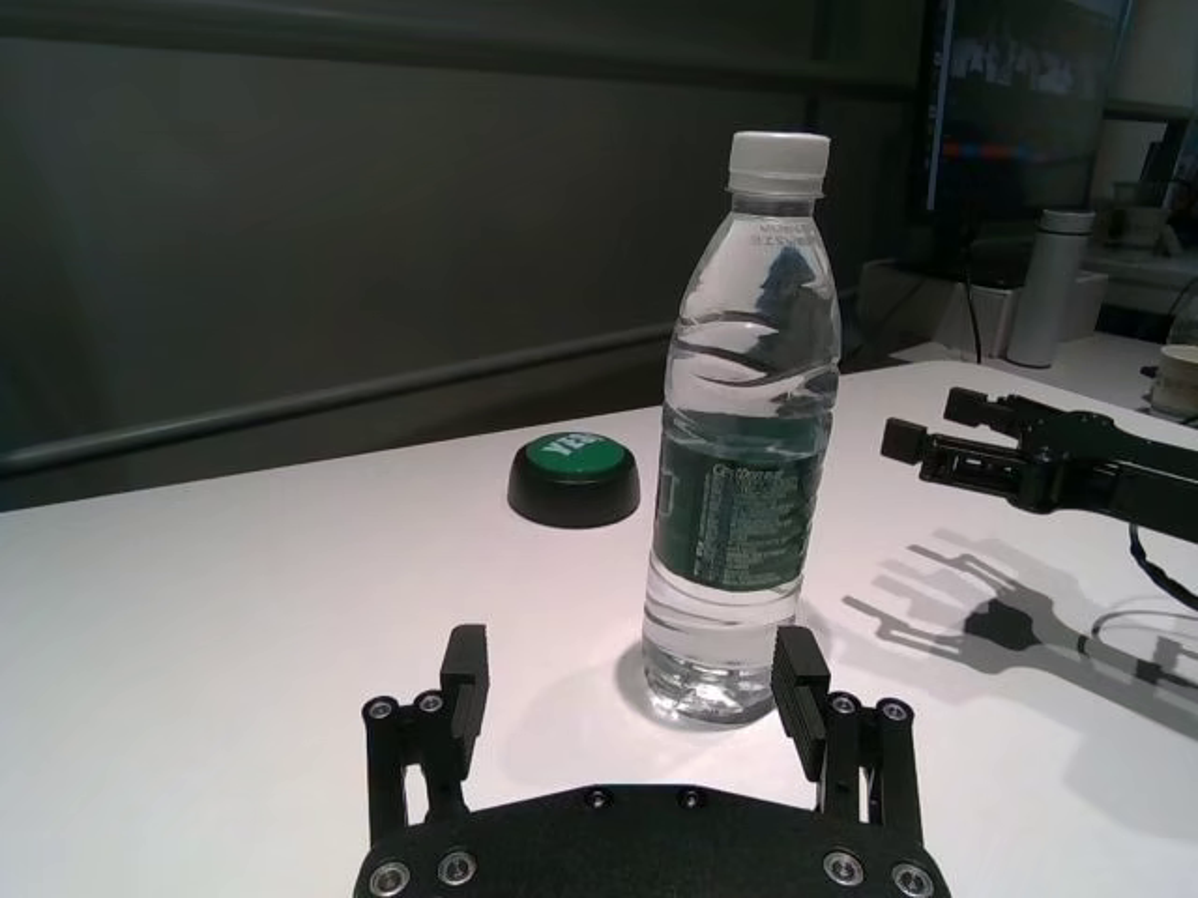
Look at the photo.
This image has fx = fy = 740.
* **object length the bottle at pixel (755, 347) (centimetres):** 22.9
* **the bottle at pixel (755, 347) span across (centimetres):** 6.2
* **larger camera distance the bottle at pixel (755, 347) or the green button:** green button
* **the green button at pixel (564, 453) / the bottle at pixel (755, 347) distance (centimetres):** 23.3
